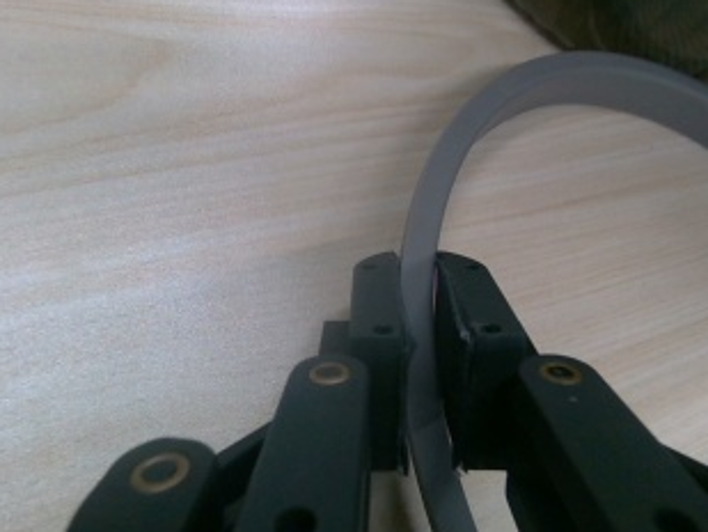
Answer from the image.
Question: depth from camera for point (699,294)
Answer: It's roughly 15.7 cm from the lens.

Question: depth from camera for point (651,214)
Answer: It's roughly 16.3 cm from the lens.

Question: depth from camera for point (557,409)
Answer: It's roughly 6.2 cm from the lens.

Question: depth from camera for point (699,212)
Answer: It's roughly 17.2 cm from the lens.

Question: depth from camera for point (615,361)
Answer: It's roughly 13.7 cm from the lens.

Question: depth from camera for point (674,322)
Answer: It's roughly 14.9 cm from the lens.

